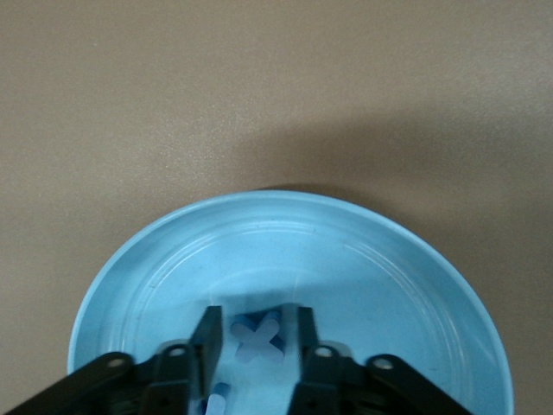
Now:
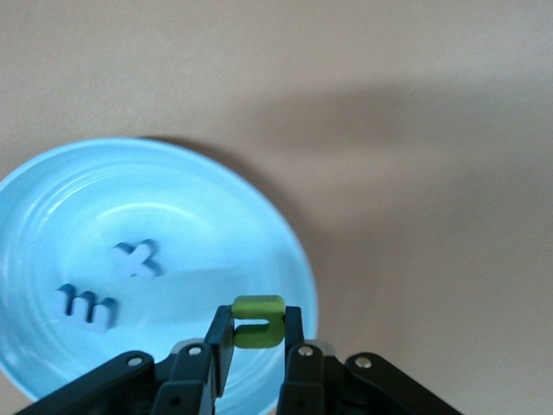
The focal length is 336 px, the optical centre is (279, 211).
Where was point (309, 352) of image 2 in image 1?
on the gripper
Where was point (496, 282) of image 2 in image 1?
out of view
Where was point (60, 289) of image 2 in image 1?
hidden
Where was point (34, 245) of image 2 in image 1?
[138, 322]
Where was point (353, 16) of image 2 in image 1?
[529, 22]
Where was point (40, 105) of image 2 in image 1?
[150, 161]
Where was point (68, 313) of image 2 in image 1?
hidden
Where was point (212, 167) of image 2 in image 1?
[375, 219]
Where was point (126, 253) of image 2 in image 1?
[251, 329]
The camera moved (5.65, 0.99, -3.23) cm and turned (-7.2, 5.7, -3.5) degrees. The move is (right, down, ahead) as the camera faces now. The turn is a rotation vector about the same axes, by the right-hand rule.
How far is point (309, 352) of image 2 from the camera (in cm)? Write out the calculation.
In image 1: it moves with the camera, so can't triangulate
Estimated depth ≈ 11.7 cm
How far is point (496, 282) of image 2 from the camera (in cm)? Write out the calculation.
In image 1: out of view, so can't triangulate
Estimated depth ≈ 21.0 cm
